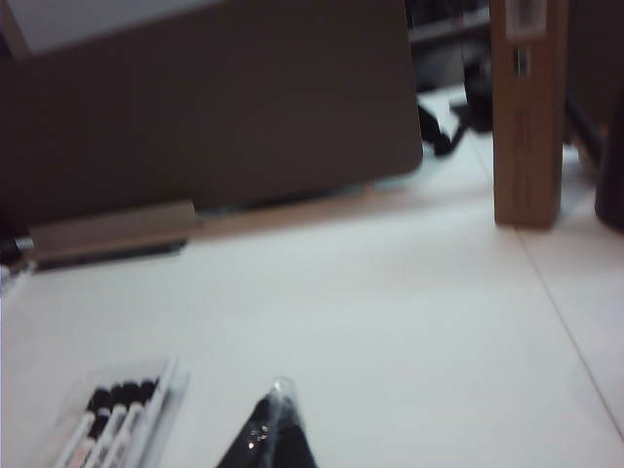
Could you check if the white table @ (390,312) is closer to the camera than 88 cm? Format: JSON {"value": true}
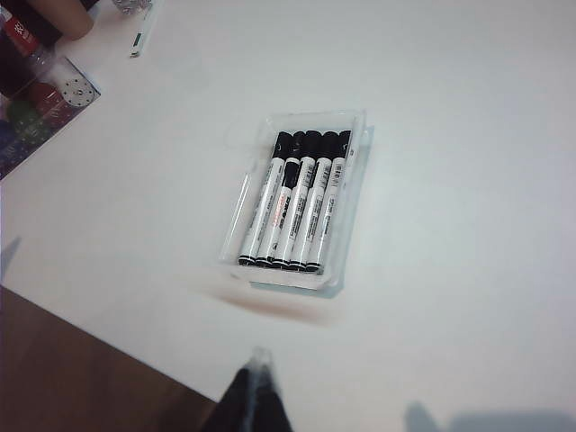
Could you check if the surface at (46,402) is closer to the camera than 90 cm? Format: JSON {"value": true}
